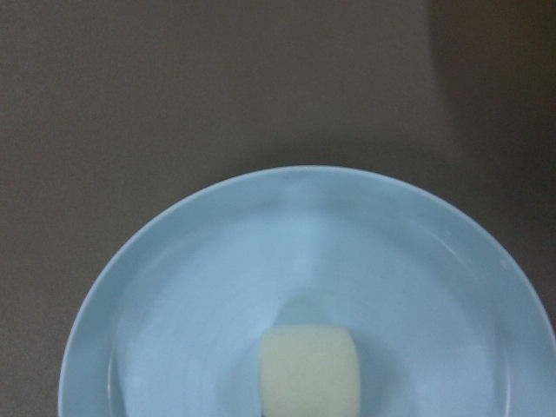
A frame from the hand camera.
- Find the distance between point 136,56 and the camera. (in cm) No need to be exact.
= 16
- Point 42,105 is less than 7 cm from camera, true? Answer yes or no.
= No.
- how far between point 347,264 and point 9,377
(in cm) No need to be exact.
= 15
